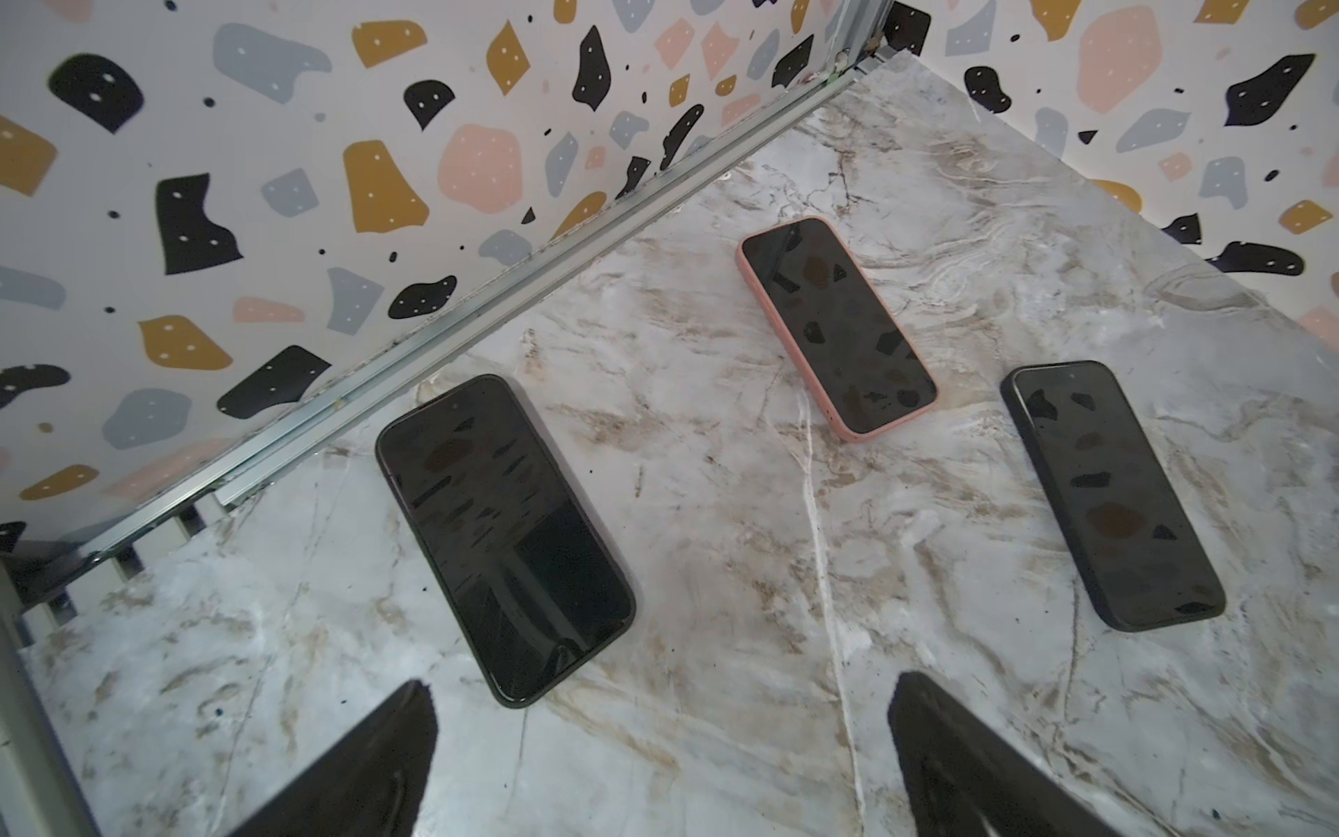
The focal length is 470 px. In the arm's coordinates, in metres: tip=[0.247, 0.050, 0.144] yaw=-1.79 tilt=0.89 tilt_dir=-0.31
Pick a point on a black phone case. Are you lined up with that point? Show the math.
Black phone case: at (1099, 600)
Going straight down, the gripper lands at: (621, 686)
Error right in the image ≈ 0.256 m
Error up in the image ≈ 0.037 m
Image right, in the arm's axes = (cos(yaw), sin(yaw)) = (cos(-1.79), sin(-1.79)) = (-0.217, -0.976)
Image up, in the arm's axes = (-sin(yaw), cos(yaw)) = (0.976, -0.217)
Move = error right × image right + error up × image up = 0.256 × (-0.217, -0.976) + 0.037 × (0.976, -0.217) = (-0.019, -0.258) m
Target = tip + move = (0.247, 0.050) + (-0.019, -0.258) = (0.228, -0.208) m
Distance to move = √((-0.019)² + (-0.258)²) = 0.259 m
Lined up (within 0.02 m)? 0.259 ≥ 0.02, so no
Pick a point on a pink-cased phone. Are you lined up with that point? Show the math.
Pink-cased phone: at (844, 431)
Going straight down, the gripper lands at: (621, 686)
Error right in the image ≈ 0.126 m
Error up in the image ≈ 0.123 m
Image right, in the arm's axes = (cos(yaw), sin(yaw)) = (cos(-1.79), sin(-1.79)) = (-0.217, -0.976)
Image up, in the arm's axes = (-sin(yaw), cos(yaw)) = (0.976, -0.217)
Move = error right × image right + error up × image up = 0.126 × (-0.217, -0.976) + 0.123 × (0.976, -0.217) = (0.093, -0.150) m
Target = tip + move = (0.247, 0.050) + (0.093, -0.150) = (0.340, -0.100) m
Distance to move = √(0.093² + (-0.150)²) = 0.176 m
Lined up (within 0.02 m)? 0.176 ≥ 0.02, so no
